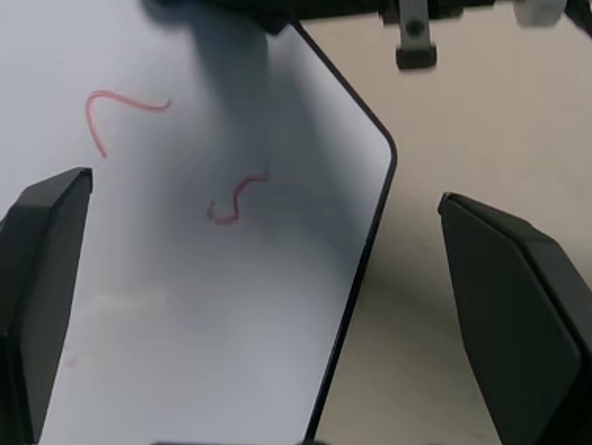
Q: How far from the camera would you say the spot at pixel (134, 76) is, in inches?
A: Maybe 9.3 in.
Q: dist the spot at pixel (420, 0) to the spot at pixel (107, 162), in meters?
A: Just about 0.126 m.
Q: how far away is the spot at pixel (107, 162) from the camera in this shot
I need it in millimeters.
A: Estimated at 222 mm.
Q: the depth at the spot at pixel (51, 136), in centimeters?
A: The spot at pixel (51, 136) sits about 20.5 cm away.
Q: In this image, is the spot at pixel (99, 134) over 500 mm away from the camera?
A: no
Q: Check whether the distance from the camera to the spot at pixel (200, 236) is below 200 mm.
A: no
